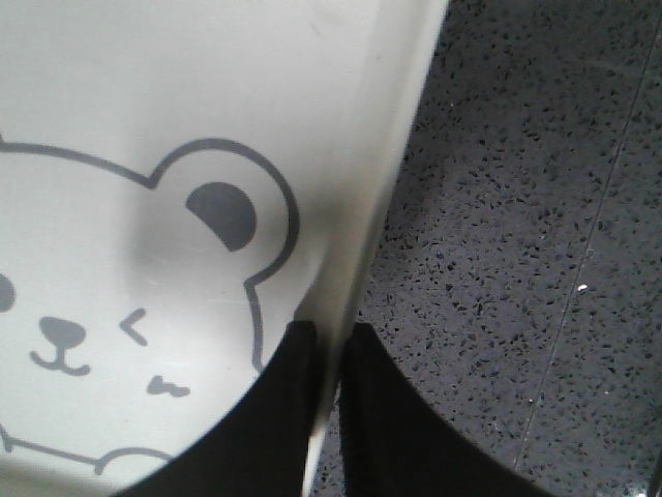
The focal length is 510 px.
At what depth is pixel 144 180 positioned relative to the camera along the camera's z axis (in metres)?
0.123

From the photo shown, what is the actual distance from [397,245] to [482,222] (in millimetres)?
36

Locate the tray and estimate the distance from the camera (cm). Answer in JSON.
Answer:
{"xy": [155, 105], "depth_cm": 11.9}

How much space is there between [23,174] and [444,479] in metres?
0.116

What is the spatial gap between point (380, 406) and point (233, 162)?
0.067 meters

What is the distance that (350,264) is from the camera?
0.419 feet

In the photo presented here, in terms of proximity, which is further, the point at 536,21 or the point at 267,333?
the point at 536,21

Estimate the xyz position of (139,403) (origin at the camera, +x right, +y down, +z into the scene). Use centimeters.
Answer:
(-5.2, 4.6, 13.9)

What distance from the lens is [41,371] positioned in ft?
0.454

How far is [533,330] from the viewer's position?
0.696 ft

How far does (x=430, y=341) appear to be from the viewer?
0.708 feet

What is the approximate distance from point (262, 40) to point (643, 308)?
0.602 ft

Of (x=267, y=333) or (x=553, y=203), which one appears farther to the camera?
(x=553, y=203)

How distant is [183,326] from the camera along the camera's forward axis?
132mm

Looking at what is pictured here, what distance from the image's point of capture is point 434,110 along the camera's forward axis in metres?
0.208

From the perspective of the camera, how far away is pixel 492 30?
204 millimetres

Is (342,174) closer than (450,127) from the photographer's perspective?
Yes

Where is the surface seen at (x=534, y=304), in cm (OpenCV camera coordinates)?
(8.3, 3.0, 21.1)
